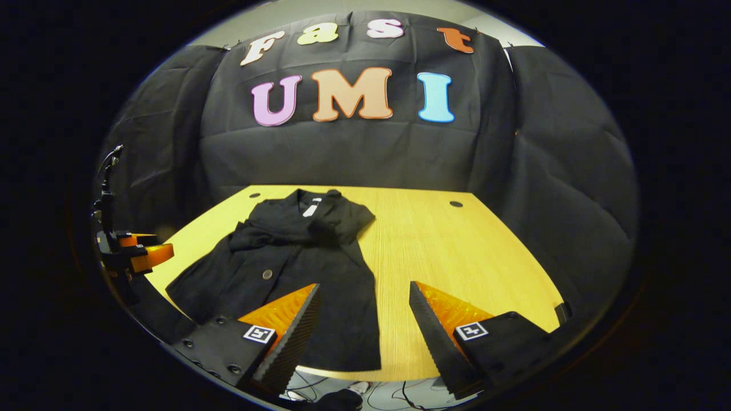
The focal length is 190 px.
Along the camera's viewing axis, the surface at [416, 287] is 13.2 cm out.
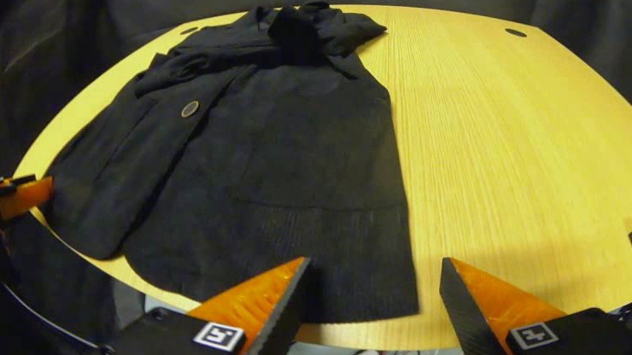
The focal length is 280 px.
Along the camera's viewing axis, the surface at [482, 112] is 24.7 cm out.
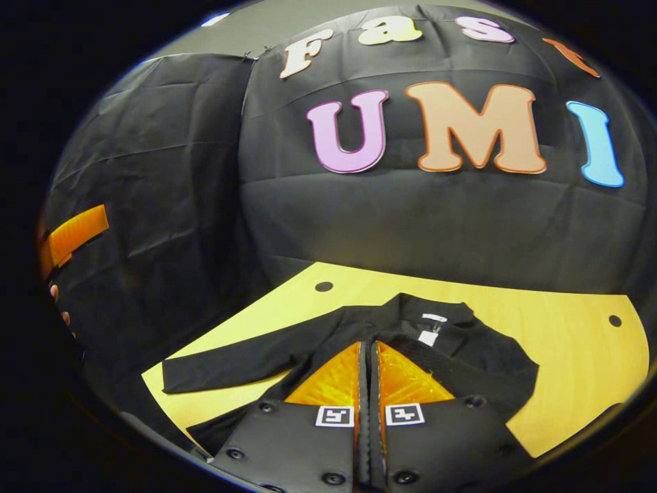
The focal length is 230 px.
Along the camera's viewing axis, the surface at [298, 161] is 76.5 cm out.
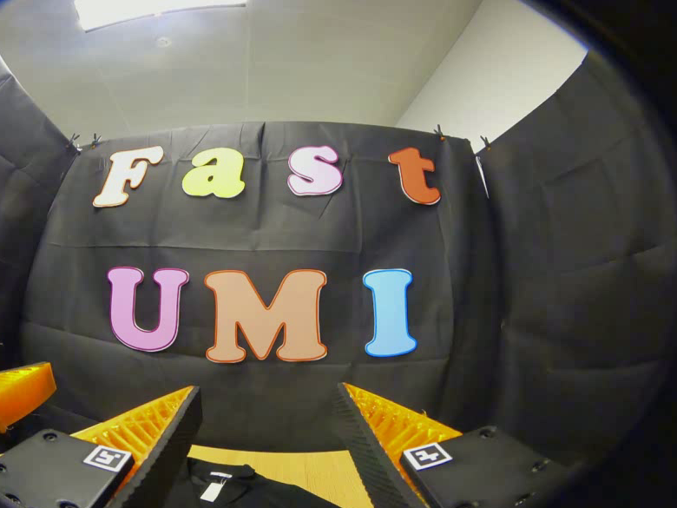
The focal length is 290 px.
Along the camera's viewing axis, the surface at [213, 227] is 84.5 cm out.
